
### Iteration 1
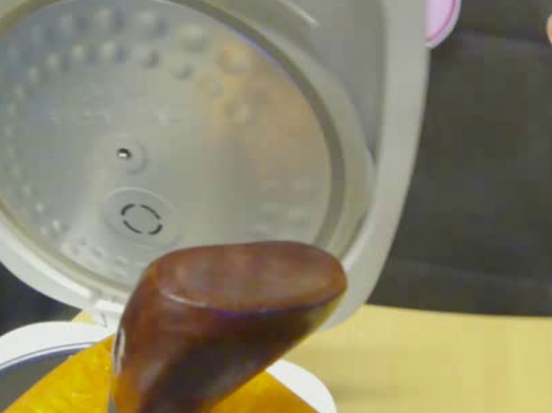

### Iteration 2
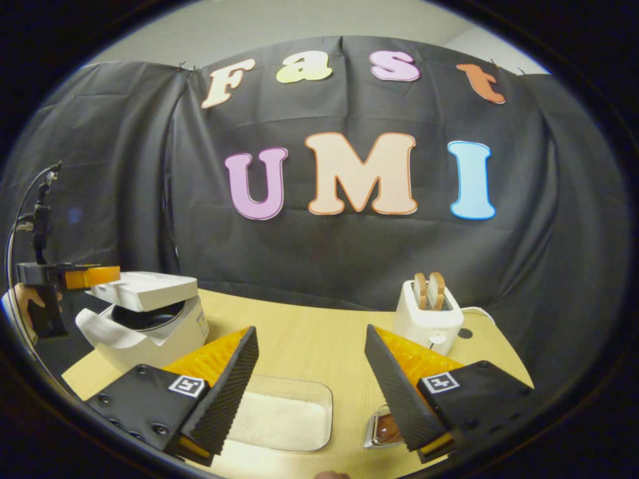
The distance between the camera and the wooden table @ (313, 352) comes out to 18.4 inches.
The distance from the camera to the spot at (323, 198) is 28.8 inches.
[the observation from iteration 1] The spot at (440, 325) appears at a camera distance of 19.4 inches.
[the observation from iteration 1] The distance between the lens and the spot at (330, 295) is 2.9 inches.
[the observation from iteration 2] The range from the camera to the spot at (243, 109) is 27.0 inches.
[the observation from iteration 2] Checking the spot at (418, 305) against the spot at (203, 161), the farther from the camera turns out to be the spot at (203, 161).
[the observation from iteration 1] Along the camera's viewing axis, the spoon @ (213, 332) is 2.6 inches out.
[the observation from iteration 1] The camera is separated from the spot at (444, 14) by 17.5 inches.
